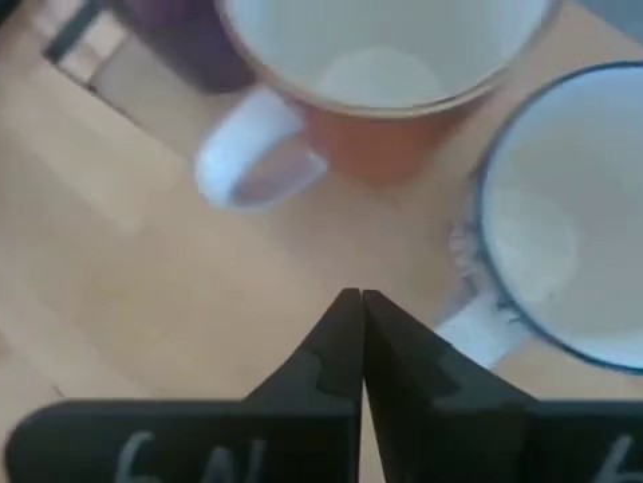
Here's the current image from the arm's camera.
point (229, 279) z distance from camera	15.0 in.
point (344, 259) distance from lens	14.6 in.
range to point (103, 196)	15.8 in.
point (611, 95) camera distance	4.7 in.
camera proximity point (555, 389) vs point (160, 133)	Point (555, 389).
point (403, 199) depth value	14.6 in.
